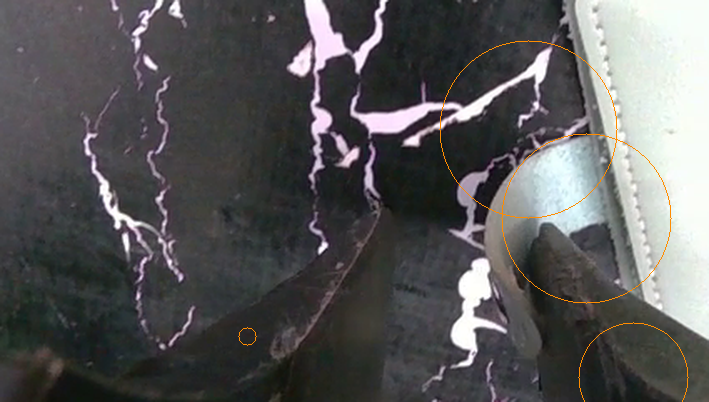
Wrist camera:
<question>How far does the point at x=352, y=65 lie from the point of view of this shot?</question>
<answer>14.7 centimetres</answer>
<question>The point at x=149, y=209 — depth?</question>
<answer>17.6 centimetres</answer>
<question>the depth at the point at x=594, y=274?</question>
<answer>10.7 centimetres</answer>
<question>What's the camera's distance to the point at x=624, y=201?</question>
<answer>13.3 centimetres</answer>
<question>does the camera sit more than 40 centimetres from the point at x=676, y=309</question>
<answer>nope</answer>
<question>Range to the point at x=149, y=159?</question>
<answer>16.9 centimetres</answer>
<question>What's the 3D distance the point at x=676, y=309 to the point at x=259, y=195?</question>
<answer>9.4 centimetres</answer>
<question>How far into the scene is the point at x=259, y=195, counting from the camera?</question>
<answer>16.9 centimetres</answer>
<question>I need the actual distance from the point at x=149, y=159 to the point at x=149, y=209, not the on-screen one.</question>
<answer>1.4 centimetres</answer>
